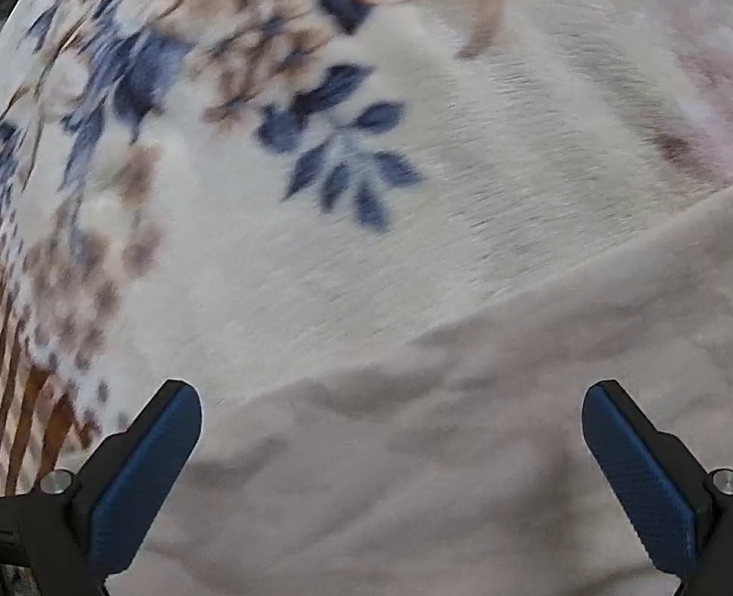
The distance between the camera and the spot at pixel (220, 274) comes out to 7 in.
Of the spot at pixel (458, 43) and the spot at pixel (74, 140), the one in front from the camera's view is the spot at pixel (458, 43).
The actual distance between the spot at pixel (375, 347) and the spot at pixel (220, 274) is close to 3 in.
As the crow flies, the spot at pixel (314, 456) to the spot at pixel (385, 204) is 4 in.
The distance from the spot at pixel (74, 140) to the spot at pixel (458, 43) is 9 in.
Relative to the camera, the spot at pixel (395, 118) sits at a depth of 6 in.
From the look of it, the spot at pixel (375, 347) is 6 in from the camera.
